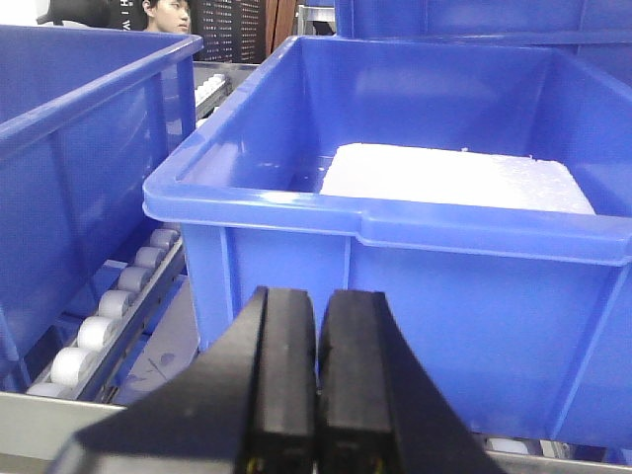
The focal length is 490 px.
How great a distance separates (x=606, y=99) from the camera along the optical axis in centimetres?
46.0

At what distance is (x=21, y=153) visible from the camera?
0.339 meters

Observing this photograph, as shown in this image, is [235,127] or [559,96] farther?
[559,96]

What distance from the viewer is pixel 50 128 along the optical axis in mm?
361

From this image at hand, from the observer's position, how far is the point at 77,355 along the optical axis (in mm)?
378

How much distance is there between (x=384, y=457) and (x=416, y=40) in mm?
646

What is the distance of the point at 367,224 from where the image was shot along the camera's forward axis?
23.1cm

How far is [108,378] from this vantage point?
0.385 meters

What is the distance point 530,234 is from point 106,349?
1.088 ft

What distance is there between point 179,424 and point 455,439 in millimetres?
39

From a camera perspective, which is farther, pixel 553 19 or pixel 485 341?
pixel 553 19

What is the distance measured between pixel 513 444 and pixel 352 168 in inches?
11.56

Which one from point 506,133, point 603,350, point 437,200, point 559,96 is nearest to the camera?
point 603,350

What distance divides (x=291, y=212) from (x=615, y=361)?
206mm

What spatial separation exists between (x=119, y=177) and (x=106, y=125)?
6.0 centimetres

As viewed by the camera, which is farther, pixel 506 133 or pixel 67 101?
pixel 506 133

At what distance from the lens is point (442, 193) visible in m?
0.460

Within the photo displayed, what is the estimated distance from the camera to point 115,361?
0.400m

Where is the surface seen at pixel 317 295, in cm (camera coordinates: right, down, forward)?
(0.8, 4.7, 28.2)

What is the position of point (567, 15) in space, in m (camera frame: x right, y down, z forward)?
(0.320, -0.244, 0.597)

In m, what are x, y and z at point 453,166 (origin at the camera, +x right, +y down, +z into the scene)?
(0.157, -0.052, 0.514)

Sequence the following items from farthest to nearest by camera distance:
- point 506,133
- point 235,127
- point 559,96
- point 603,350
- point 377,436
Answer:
point 506,133 > point 559,96 > point 235,127 > point 603,350 > point 377,436

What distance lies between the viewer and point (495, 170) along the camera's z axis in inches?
19.92
